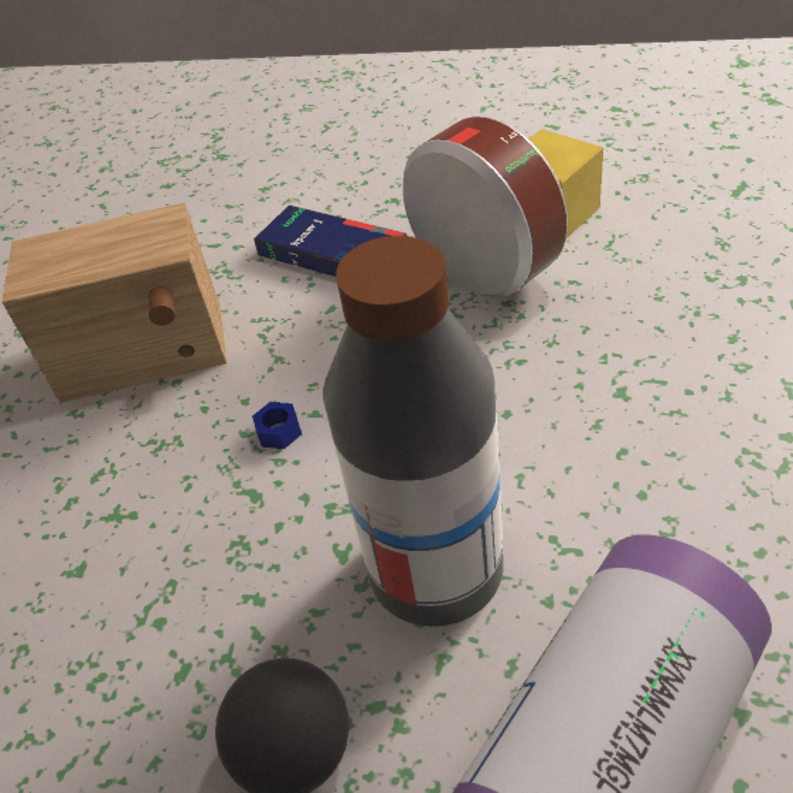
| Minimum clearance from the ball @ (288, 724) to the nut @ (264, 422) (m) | 0.117 |
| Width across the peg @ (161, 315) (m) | 0.011 |
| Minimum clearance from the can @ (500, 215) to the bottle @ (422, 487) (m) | 0.118 |
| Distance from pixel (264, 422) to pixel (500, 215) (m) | 0.144 |
